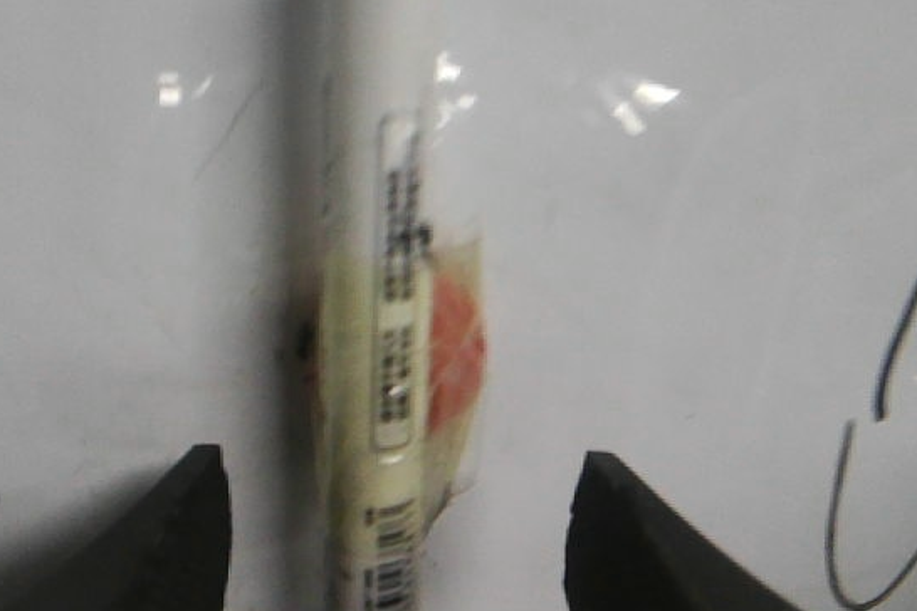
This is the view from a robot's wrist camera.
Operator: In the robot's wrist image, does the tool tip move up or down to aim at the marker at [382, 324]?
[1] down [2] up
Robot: 2
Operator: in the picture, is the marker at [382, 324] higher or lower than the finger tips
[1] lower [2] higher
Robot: 2
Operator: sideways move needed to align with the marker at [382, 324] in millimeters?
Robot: 3 mm to the left
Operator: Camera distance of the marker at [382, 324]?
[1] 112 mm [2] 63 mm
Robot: 1
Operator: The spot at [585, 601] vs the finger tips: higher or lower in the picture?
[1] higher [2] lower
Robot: 2
